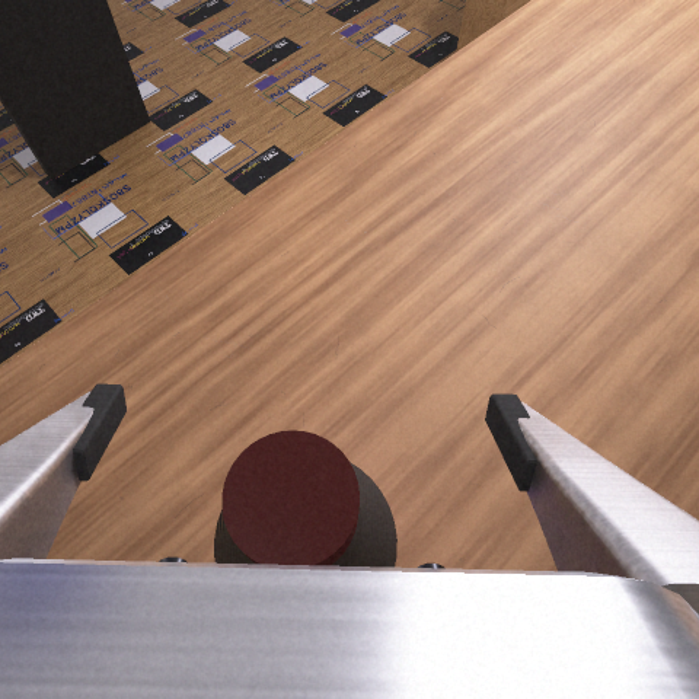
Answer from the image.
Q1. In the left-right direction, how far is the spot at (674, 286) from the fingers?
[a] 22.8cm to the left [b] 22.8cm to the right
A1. [b] 22.8cm to the right

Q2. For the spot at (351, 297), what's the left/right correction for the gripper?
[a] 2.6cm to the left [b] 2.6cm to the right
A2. [b] 2.6cm to the right

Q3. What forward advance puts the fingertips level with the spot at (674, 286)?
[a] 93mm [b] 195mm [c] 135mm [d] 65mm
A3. [b] 195mm

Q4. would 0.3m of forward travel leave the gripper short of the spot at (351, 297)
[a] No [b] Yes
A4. [a] No

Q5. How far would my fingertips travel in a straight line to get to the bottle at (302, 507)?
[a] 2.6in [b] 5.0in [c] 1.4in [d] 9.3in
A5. [c] 1.4in

